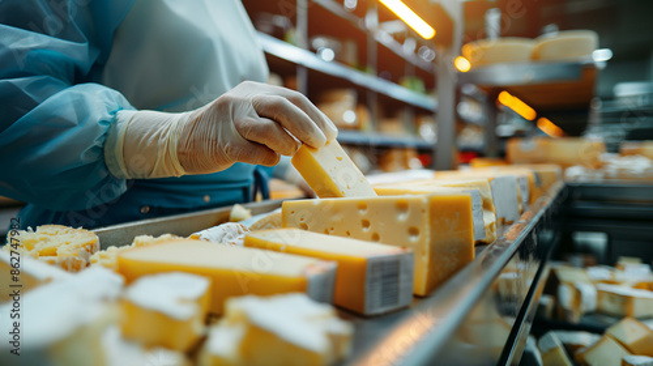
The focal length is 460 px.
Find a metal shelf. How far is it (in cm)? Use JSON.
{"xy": [345, 72], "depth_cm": 133.2}
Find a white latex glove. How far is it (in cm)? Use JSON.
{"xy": [217, 133], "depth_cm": 40.1}
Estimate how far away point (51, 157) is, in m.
0.417
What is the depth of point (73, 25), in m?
0.461
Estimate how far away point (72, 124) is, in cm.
41.3
